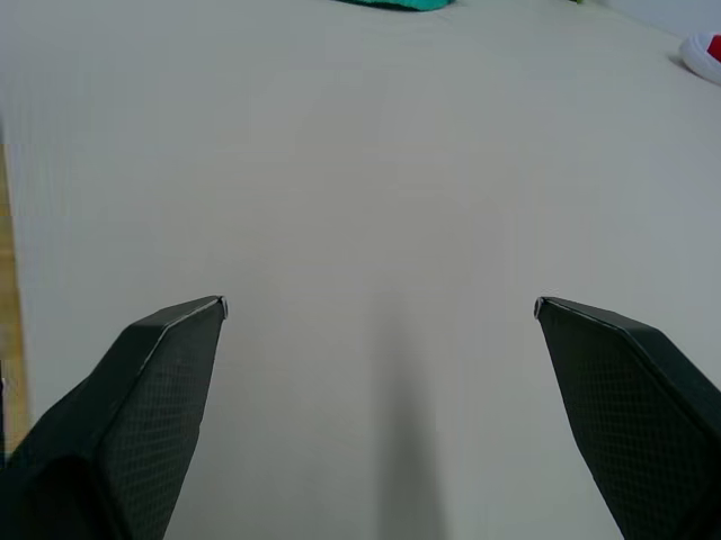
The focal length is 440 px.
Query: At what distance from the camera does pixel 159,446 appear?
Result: 6.6 cm
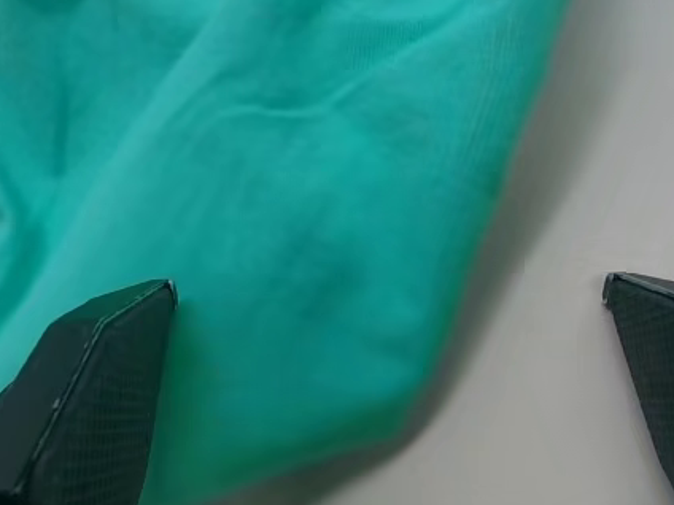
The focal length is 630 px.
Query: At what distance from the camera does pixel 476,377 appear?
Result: 11.5 cm
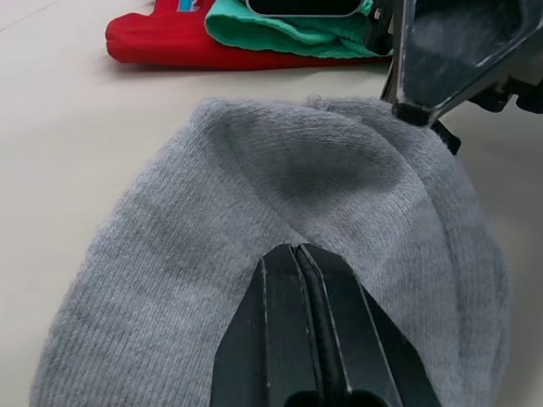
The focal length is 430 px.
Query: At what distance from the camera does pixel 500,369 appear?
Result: 9.0 cm
